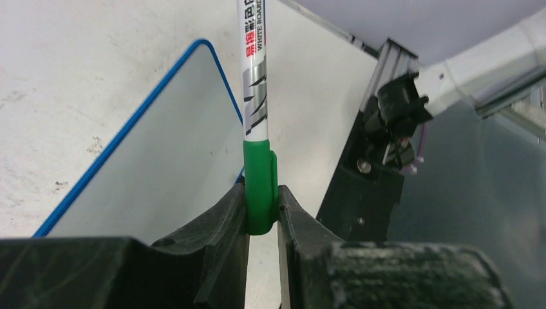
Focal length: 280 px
1. What's the camera's distance to the surface at (445, 216), in centimetres?
About 53.7 centimeters
2. What's the camera's distance to the surface at (533, 118), in centimetres?
About 75.2 centimeters
3. What's the camera's distance to the surface at (232, 170), in centimetres?
About 40.7 centimeters
4. What's the camera's distance to the surface at (317, 216), in centimetres?
About 46.4 centimeters
5. What's the camera's distance to the surface at (203, 80), in centimetres?
About 29.9 centimeters
6. What's the camera's distance to the surface at (370, 161), in centimetres?
About 53.5 centimeters
7. What distance is the surface at (272, 274) from the camera at, in centimetres?
About 40.8 centimeters
8. what's the real distance the surface at (533, 118) to the surface at (445, 216)
In centimetres, please.
About 48.8 centimeters
